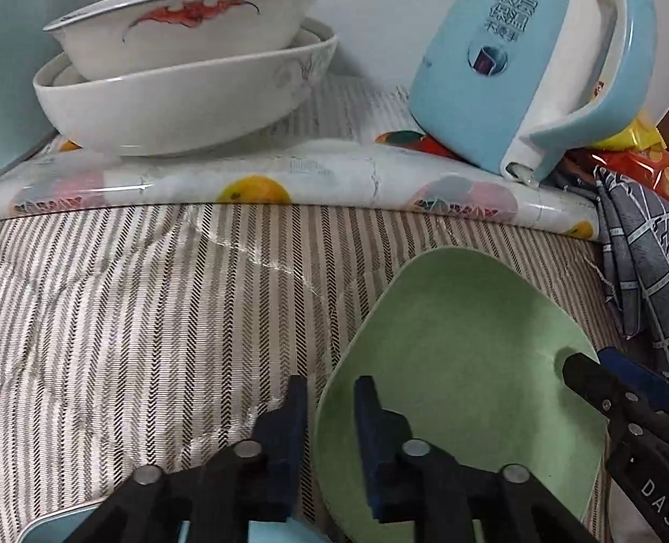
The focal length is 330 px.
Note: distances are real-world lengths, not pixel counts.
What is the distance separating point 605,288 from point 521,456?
6.90 inches

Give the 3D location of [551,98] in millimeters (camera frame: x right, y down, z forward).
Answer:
(138, -115, 157)

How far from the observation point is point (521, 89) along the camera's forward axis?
6.66 inches

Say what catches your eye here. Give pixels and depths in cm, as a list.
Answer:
- raised fruit-print ledge [335,182]: 16.9 cm
- pale green plate [453,359]: 14.8 cm

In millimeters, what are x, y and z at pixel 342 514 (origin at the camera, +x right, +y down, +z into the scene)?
(3, 78, 85)

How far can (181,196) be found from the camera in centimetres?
15.9

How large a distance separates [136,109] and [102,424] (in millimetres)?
137

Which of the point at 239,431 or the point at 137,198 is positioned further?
the point at 137,198

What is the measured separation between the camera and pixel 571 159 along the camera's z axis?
262 millimetres

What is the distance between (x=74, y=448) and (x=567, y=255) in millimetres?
338

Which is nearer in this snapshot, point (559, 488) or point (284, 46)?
point (559, 488)

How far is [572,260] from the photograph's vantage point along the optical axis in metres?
0.218

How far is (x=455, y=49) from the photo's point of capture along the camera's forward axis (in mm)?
187

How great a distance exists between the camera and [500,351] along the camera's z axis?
15.4 cm

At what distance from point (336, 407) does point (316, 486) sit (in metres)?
0.037

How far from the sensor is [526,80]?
6.44 inches

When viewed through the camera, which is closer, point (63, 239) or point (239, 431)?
point (239, 431)

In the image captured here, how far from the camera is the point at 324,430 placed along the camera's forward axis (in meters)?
0.102
